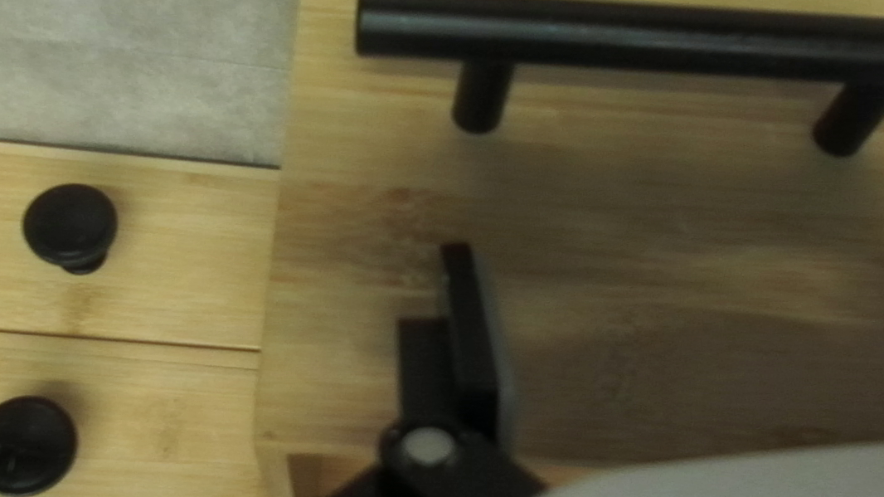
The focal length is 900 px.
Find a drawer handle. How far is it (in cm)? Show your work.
Pixel: (70, 220)
Endpoints: (29, 205), (111, 243)
Size in pixels = sqrt((111 - 29)^2 + (243 - 205)^2) = 90 px
Actual size ≈ 3.3 cm
Distance from the camera = focal length * actual size / size in pixels = 900 * 3.3 / 90 = 33.0 cm
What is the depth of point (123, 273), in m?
0.329
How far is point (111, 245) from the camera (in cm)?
32.3
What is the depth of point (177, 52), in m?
0.302
